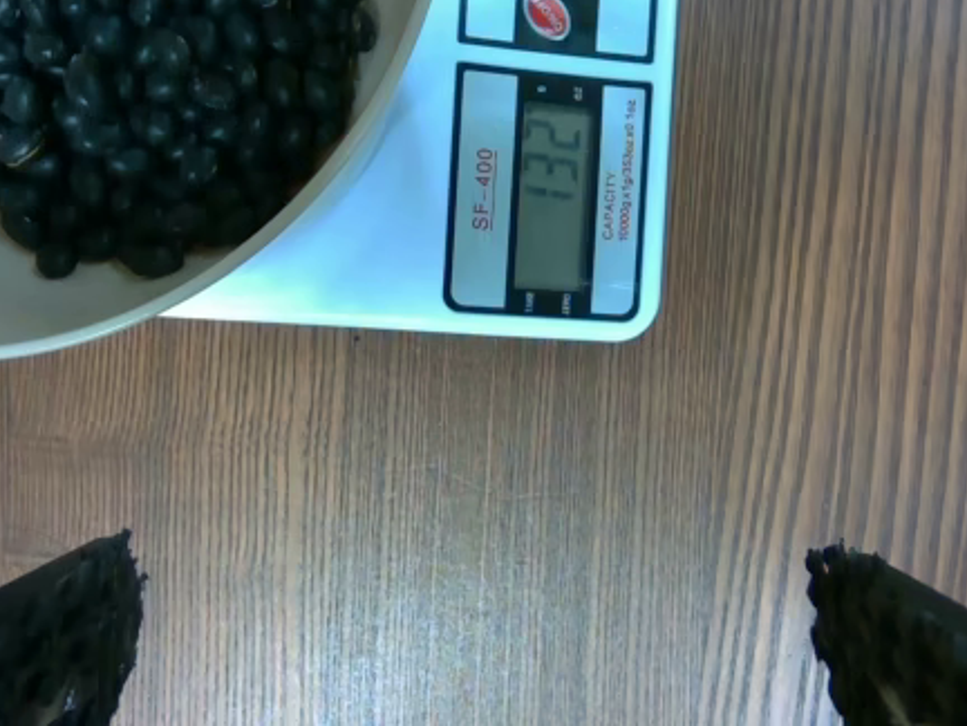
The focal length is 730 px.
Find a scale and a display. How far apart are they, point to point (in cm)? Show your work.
Scale: pixel (489, 236), depth ≈ 20.0 cm
Display: pixel (549, 270), depth ≈ 20.3 cm
Gap in the image plane ≈ 1.9 cm
Depth gap = 20.3 - 20.0 = 0.3 cm
Distance = sqrt(gap in the image plane^2 + depth gap^2) = sqrt(1.9^2 + 0.3^2) = 1.9 cm
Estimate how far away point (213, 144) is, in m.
0.166
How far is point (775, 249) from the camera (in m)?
0.223
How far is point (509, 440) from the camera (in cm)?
22.2
